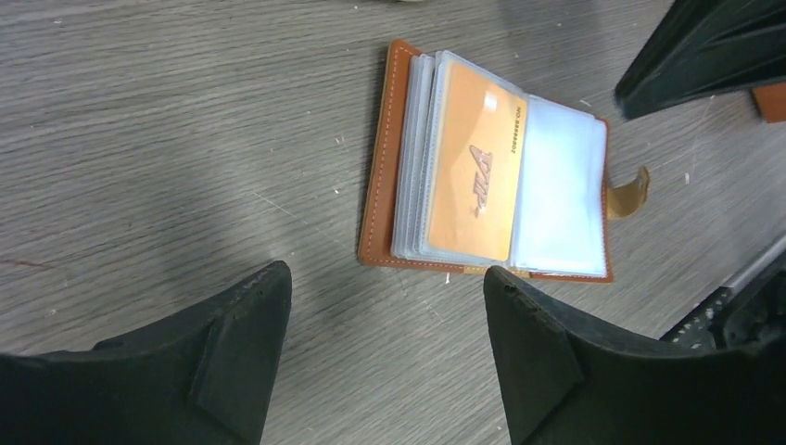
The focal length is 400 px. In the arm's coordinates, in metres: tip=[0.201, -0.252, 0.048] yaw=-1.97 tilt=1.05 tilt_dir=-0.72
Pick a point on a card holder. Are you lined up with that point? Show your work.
Card holder: pixel (386, 249)
Where the gripper would land if lowered straight down: (351, 271)
Gap right in the image: about 0.014 m
Gap up in the image: about 0.009 m
Image right, in the arm's axes = (cos(yaw), sin(yaw)) = (cos(-1.97), sin(-1.97)) = (-0.389, -0.921)
Image up, in the arm's axes = (-sin(yaw), cos(yaw)) = (0.921, -0.389)
Move = gap right * image right + gap up * image up = 0.014 * (-0.389, -0.921) + 0.009 * (0.921, -0.389) = (0.003, -0.016) m
Target = tip + move = (0.201, -0.252) + (0.003, -0.016) = (0.204, -0.268) m
Length of the move = sqrt(0.003^2 + (-0.016)^2) = 0.016 m
Lined up (within 0.02 m)? 0.016 < 0.02, so yes
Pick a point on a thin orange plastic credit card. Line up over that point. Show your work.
Thin orange plastic credit card: pixel (478, 147)
Where the gripper would land if lowered straight down: (351, 271)
Gap right in the image: about 0.055 m
Gap up in the image: about 0.058 m
Image right, in the arm's axes = (cos(yaw), sin(yaw)) = (cos(-1.97), sin(-1.97)) = (-0.389, -0.921)
Image up, in the arm's axes = (-sin(yaw), cos(yaw)) = (0.921, -0.389)
Move = gap right * image right + gap up * image up = 0.055 * (-0.389, -0.921) + 0.058 * (0.921, -0.389) = (0.032, -0.073) m
Target = tip + move = (0.201, -0.252) + (0.032, -0.073) = (0.233, -0.325) m
Length of the move = sqrt(0.032^2 + (-0.073)^2) = 0.080 m
Lined up before moving (within 0.02 m)? 0.080 >= 0.02, so no
